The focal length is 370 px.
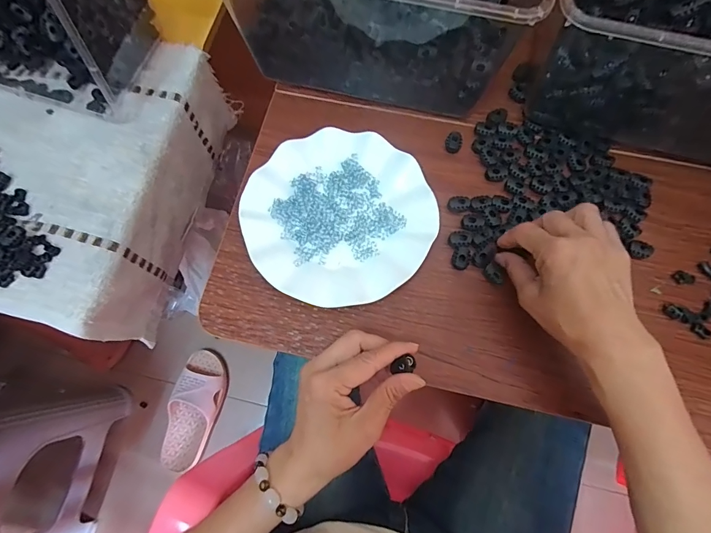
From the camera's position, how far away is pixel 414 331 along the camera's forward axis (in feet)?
1.16

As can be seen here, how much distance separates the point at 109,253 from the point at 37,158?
6.03 inches

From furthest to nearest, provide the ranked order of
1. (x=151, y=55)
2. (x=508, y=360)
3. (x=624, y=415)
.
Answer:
(x=151, y=55)
(x=508, y=360)
(x=624, y=415)

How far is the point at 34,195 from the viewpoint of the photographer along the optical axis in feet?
1.37

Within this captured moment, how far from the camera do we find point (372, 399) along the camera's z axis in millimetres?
288

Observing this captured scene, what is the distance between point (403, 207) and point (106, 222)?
32.3cm

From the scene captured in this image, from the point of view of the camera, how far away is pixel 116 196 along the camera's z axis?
0.41m

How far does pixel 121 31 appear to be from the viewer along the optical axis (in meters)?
0.44

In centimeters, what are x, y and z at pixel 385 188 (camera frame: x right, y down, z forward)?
(3.1, -8.1, 38.4)

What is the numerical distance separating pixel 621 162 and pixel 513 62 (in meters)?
0.17

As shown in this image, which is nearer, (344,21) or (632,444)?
(632,444)

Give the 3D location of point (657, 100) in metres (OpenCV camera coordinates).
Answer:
(0.269, -0.148, 0.330)

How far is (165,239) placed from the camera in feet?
1.56

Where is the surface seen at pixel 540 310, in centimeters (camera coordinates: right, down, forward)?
(15.0, 3.6, 30.1)

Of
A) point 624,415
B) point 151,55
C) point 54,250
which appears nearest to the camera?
point 624,415

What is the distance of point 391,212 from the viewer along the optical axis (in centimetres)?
37.6

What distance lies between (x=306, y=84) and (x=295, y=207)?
0.494 feet

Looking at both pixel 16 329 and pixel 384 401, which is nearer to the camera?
pixel 384 401

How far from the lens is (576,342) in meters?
0.28

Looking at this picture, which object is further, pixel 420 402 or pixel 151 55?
pixel 420 402

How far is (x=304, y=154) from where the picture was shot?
38.5 cm

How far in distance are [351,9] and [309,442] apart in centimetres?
39.9

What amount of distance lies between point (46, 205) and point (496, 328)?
501 millimetres
